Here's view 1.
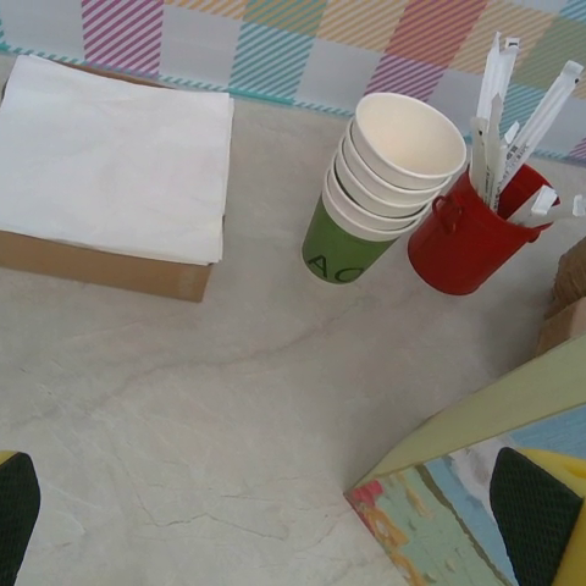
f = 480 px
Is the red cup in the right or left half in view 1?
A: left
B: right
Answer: B
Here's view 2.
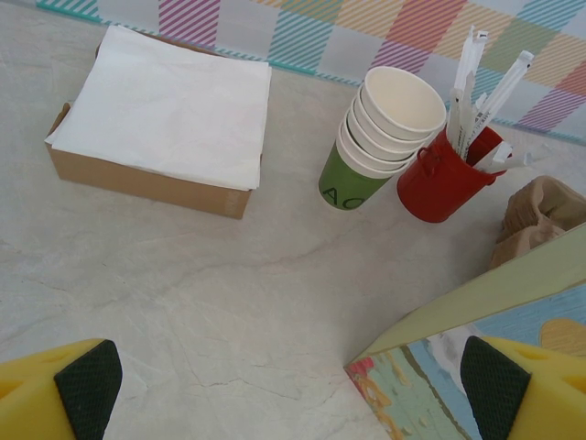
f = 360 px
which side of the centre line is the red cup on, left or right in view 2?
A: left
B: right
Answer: B
